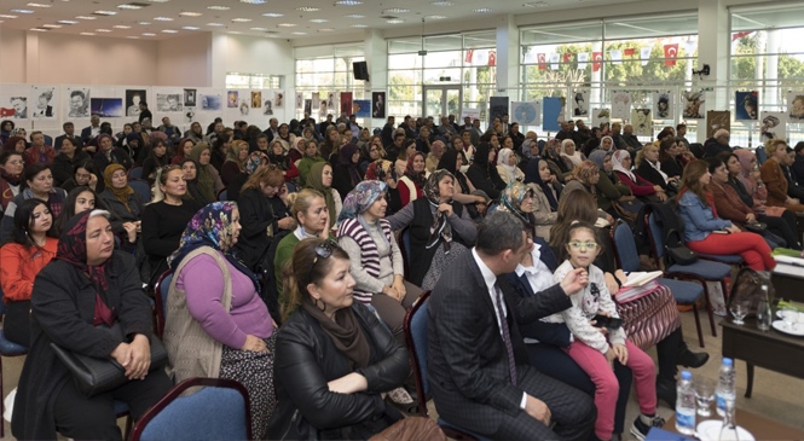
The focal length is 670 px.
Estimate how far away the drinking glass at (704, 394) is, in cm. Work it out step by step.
Edges: (704, 377), (704, 417)
Physical size ≈ 16.0 cm
Apparent size = 417 - 377 = 40 px
Depth = focal length × physical size / apparent size = 670 × 16.0 / 40 = 268.0 cm
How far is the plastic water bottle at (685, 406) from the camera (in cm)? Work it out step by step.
Edges: (686, 370), (686, 435)
Physical size ≈ 24.5 cm
Apparent size = 435 - 370 = 65 px
Depth = focal length × physical size / apparent size = 670 × 24.5 / 65 = 252.5 cm
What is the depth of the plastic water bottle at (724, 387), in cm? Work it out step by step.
Edges: (725, 357), (723, 417)
Physical size ≈ 23.3 cm
Apparent size = √((725 - 723)² + (417 - 357)²) = 60 px
Depth = focal length × physical size / apparent size = 670 × 23.3 / 60 = 260.2 cm
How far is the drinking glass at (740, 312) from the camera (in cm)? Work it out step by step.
Edges: (739, 303), (739, 324)
Physical size ≈ 11.9 cm
Apparent size = 324 - 303 = 21 px
Depth = focal length × physical size / apparent size = 670 × 11.9 / 21 = 379.7 cm
